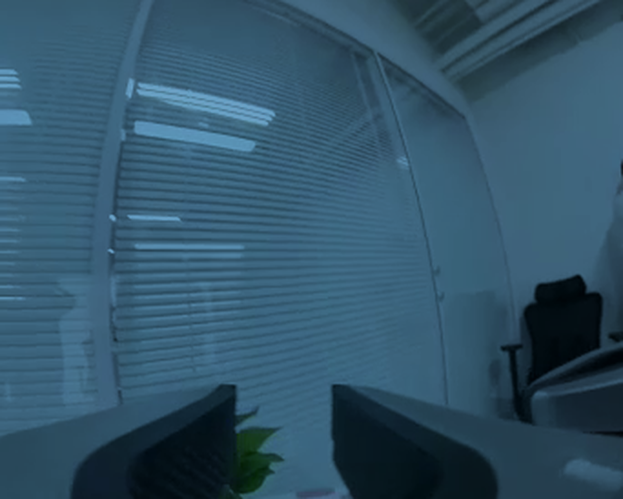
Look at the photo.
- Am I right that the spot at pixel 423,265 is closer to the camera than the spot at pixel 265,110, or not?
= No
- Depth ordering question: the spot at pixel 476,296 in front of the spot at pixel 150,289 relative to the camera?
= No
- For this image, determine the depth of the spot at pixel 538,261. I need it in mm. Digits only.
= 1667
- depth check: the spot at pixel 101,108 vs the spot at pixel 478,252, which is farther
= spot at pixel 478,252
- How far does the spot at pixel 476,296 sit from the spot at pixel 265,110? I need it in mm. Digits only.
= 1320
